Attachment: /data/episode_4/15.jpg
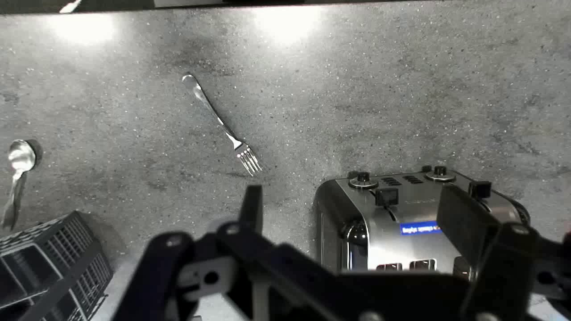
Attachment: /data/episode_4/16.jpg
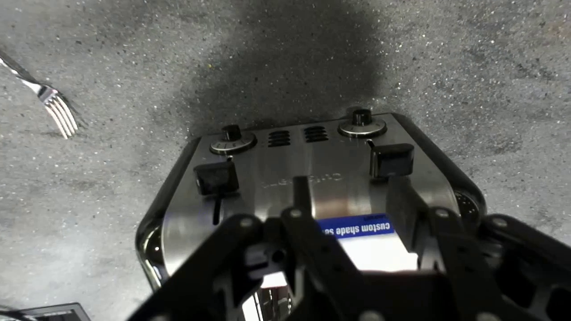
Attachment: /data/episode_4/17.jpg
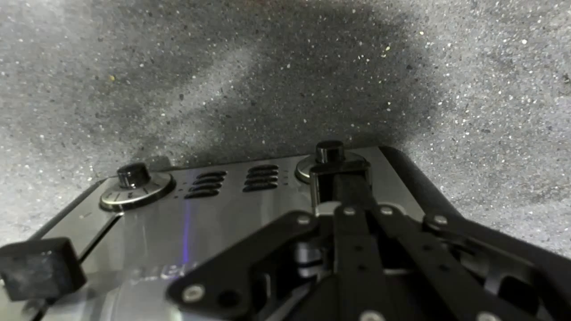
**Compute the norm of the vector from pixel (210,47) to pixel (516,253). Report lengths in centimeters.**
21.7

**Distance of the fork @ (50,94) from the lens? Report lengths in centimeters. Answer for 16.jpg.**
36.4

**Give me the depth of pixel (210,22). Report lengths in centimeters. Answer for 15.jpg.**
50.5

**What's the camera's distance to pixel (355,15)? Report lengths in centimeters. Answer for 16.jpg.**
33.6

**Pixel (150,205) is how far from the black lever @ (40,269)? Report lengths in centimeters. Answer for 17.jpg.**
8.1

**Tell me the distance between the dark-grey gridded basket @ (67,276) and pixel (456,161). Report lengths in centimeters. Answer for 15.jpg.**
68.0

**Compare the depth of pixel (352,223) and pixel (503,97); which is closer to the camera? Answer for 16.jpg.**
pixel (352,223)

